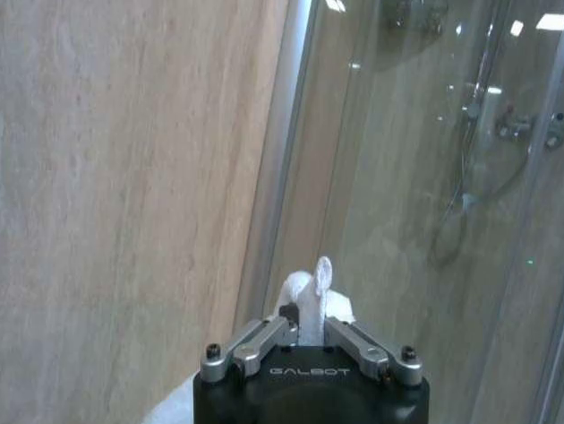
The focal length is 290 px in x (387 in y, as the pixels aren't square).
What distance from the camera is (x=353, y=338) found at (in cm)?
13.5

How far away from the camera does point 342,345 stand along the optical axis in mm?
139

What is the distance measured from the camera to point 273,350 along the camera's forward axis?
0.138 m

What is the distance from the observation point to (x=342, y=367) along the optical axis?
0.125 m

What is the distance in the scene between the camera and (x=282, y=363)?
0.127 m

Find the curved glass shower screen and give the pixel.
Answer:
(425, 178)

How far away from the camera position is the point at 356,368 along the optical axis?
123 mm

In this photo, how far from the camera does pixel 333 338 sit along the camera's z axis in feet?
0.484
